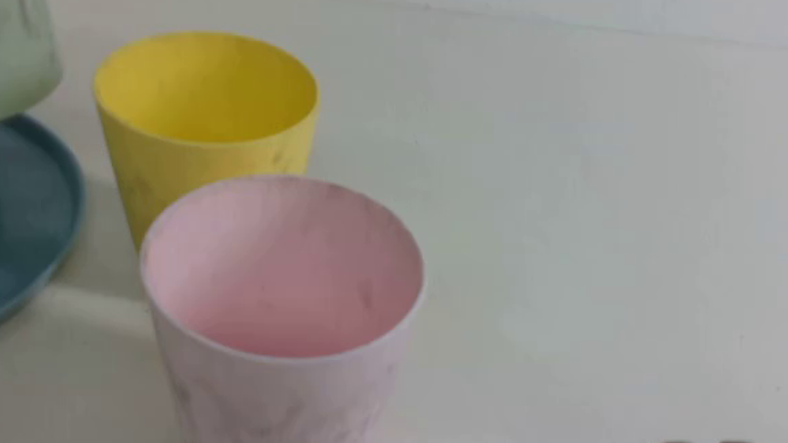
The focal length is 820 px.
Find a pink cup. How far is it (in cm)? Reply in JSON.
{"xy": [282, 281], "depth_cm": 25.9}
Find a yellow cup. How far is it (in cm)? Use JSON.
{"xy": [201, 108], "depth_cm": 31.4}
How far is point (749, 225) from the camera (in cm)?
40.0
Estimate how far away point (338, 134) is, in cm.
41.6
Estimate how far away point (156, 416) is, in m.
0.272
